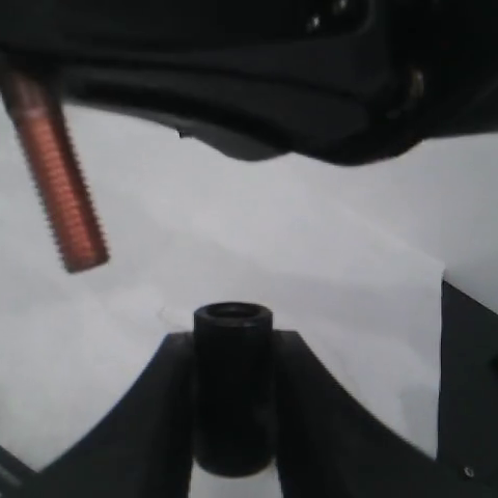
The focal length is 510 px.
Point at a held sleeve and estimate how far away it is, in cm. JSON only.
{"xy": [233, 353], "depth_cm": 10.4}
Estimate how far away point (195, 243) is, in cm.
47.7
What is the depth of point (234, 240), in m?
0.505
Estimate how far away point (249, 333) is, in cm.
10.4
